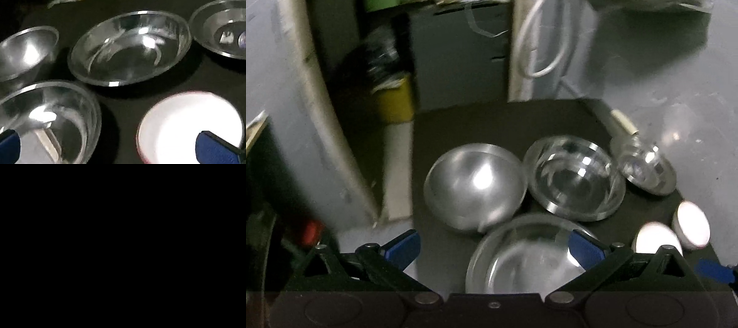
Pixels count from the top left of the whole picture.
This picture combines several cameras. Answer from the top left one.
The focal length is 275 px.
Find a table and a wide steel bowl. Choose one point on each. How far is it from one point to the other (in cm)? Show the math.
Table: pixel (234, 76), depth ~ 29.6 cm
Wide steel bowl: pixel (129, 48), depth ~ 39.8 cm
Difference in the image plane ~ 12.2 cm
Depth difference = 39.8 - 29.6 = 10.2 cm
Total distance = sqrt(difference in the image plane**2 + depth difference**2) = sqrt(12.2**2 + 10.2**2) = 15.9 cm
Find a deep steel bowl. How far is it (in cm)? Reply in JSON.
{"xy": [38, 131], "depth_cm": 29.8}
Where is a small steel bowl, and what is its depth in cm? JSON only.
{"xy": [21, 54], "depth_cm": 41.9}
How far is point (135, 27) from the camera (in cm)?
40.7
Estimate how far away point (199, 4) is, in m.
0.448
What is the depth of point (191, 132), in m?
0.219
